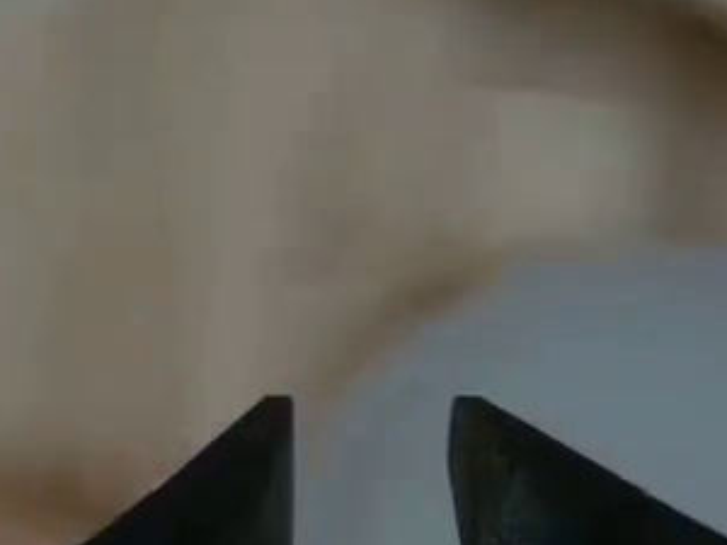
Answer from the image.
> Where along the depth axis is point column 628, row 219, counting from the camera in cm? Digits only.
20.9
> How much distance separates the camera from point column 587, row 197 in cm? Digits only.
20.7
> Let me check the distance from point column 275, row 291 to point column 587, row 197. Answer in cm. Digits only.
8.4
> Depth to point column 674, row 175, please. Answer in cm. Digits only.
20.9
